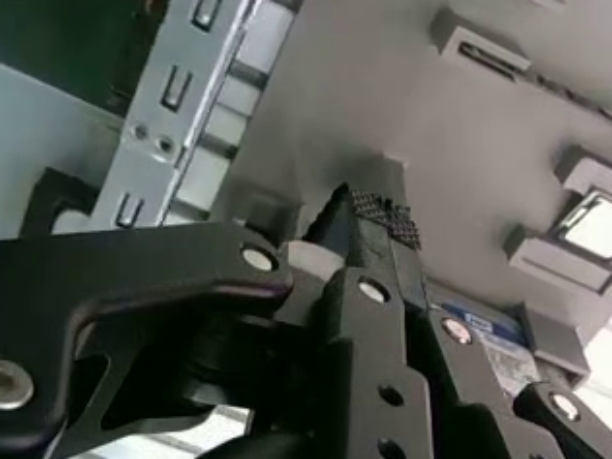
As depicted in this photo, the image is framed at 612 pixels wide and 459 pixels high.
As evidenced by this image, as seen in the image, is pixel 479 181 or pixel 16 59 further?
pixel 479 181

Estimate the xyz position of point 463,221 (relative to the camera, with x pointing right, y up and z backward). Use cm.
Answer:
(7.9, 0.4, -38.6)

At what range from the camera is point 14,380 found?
72 millimetres

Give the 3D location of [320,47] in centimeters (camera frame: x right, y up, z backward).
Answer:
(0.7, 8.1, -35.0)

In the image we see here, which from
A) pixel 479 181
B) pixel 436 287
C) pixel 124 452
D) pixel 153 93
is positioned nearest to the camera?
pixel 153 93

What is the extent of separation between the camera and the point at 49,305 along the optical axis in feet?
0.28

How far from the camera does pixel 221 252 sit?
0.368 ft

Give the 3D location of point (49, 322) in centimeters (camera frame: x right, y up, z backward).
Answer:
(-2.7, -1.0, -8.2)

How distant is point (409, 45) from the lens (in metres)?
0.35

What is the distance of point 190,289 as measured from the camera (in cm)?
10.0

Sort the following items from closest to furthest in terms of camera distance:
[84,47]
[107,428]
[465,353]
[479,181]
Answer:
[107,428]
[465,353]
[84,47]
[479,181]

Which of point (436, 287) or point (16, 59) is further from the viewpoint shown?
point (436, 287)

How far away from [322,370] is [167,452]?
1.350 feet

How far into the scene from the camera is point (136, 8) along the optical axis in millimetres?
279

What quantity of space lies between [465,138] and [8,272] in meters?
0.30

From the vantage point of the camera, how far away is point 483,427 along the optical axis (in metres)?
0.10

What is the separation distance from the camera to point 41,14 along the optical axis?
0.24 m

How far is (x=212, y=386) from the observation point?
10.8 centimetres

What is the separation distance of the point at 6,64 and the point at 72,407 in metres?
0.14

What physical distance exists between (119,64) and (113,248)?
0.15 meters

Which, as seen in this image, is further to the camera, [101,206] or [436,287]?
[436,287]

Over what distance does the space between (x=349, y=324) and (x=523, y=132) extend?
279mm

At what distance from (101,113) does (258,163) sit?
0.572 ft
